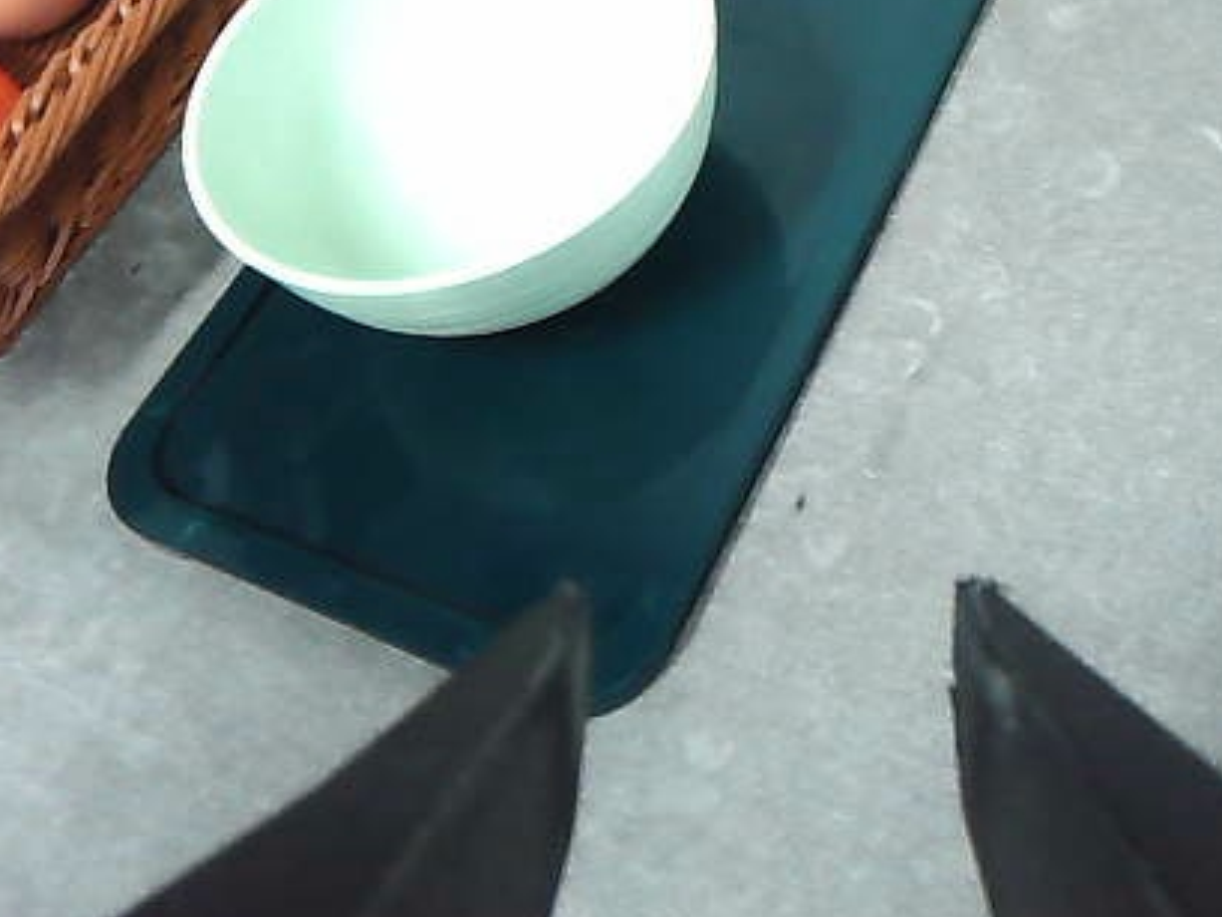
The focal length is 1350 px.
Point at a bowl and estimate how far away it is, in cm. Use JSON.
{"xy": [449, 123], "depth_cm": 37.1}
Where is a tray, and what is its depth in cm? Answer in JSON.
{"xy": [410, 488], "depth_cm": 33.5}
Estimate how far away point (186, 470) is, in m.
0.350
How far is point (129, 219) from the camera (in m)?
0.405
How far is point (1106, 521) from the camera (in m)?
0.302
